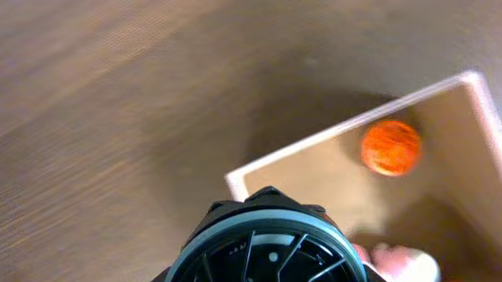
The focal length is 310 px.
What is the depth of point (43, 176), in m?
0.32
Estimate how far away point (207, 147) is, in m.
0.32
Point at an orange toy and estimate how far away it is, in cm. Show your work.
Pixel: (391, 140)
Edge pixels: (365, 135), (416, 160)
Span in pixels = sqrt((416 - 365)^2 + (160 - 135)^2) = 57 px
Actual span ≈ 5.4 cm
Depth = focal length * actual span / span in pixels = 310 * 5.4 / 57 = 29.4 cm
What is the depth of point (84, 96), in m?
0.31
